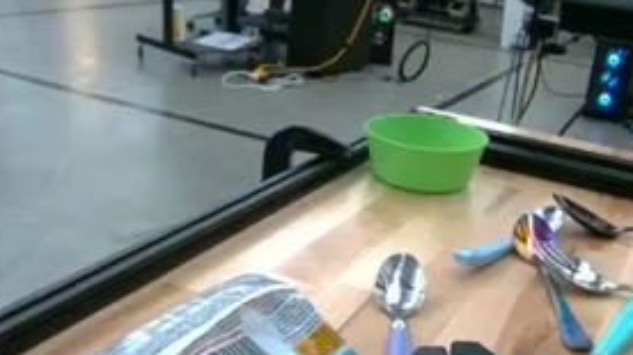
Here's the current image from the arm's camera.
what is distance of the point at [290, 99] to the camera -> 4.01 meters
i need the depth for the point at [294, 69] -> 4.45 meters
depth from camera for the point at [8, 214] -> 2.57 meters
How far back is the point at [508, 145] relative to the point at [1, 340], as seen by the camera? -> 0.42 meters
